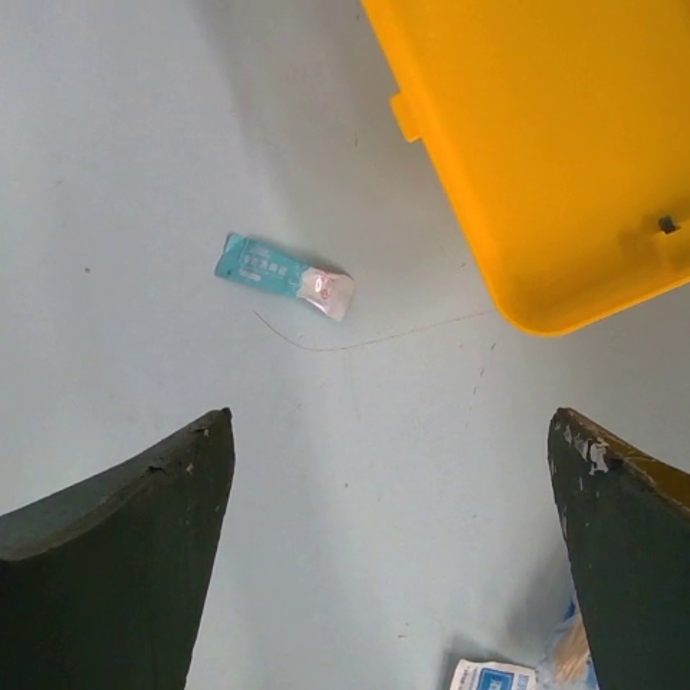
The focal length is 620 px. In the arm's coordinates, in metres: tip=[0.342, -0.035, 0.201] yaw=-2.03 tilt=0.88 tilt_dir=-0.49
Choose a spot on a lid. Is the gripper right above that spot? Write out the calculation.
Lid: at (656, 132)
Spot straight below the gripper: (383, 384)
Gap right in the picture ≈ 0.117 m
Gap up in the picture ≈ 0.109 m
Picture right, in the arm's axes = (cos(yaw), sin(yaw)) = (cos(-2.03), sin(-2.03)) = (-0.443, -0.896)
Picture up, in the arm's axes = (-sin(yaw), cos(yaw)) = (0.896, -0.443)
Move = gap right × picture right + gap up × picture up = 0.117 × (-0.443, -0.896) + 0.109 × (0.896, -0.443) = (0.046, -0.153) m
New position = tip + move = (0.342, -0.035) + (0.046, -0.153) = (0.388, -0.188) m
Distance to move = √(0.046² + (-0.153)²) = 0.160 m
Lined up (within 0.02 m)? 0.160 ≥ 0.02, so no
